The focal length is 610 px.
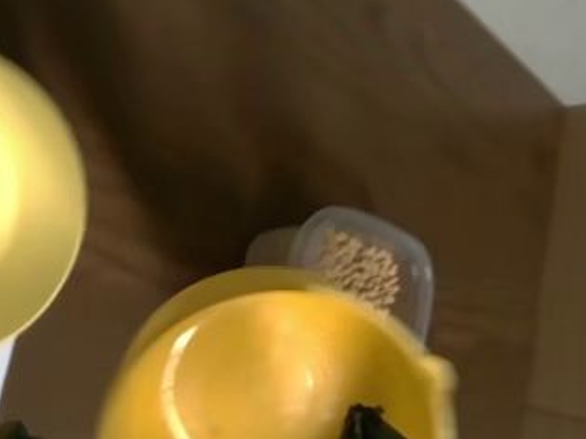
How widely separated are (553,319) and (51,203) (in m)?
0.773

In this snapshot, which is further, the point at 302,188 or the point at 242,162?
the point at 302,188

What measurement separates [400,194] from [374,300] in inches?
5.88

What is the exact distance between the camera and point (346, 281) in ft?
1.492

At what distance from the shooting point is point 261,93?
447 mm

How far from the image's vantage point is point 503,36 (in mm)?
752

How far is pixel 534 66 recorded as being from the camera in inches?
32.32

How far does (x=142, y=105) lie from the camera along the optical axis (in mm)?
366

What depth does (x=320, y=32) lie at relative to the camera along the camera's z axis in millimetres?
498

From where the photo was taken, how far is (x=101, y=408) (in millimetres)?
351

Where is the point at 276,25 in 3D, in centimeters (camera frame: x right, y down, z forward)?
(-1.4, -14.4, 45.7)

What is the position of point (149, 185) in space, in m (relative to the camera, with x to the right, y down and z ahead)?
(-0.091, -0.022, 0.373)

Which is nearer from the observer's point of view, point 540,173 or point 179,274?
point 179,274

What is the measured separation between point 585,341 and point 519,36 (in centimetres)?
39.4

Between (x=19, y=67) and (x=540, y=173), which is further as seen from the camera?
(x=540, y=173)

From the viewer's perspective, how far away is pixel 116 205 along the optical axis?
13.93 inches

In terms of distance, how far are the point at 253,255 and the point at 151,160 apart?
10.6cm

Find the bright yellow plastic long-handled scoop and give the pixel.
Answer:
[270, 397]
